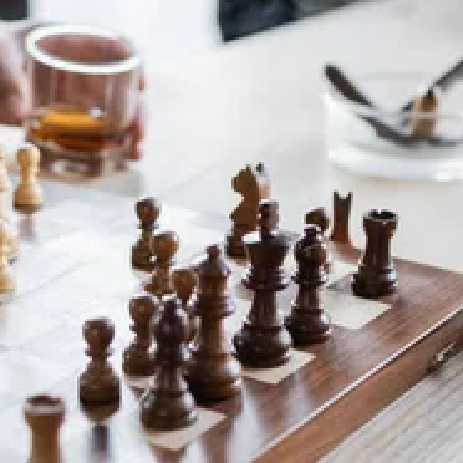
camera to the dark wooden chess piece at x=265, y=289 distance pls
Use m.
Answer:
Roughly 1.177 m.
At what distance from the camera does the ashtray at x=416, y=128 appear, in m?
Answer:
Somewhere near 1.567 m.
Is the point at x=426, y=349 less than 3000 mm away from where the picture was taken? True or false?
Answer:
True.
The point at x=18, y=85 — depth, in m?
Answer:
About 1.614 m.
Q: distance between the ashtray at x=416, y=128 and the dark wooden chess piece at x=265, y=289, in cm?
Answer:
I'd say 41.7 cm.
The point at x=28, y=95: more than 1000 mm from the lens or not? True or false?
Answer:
True.
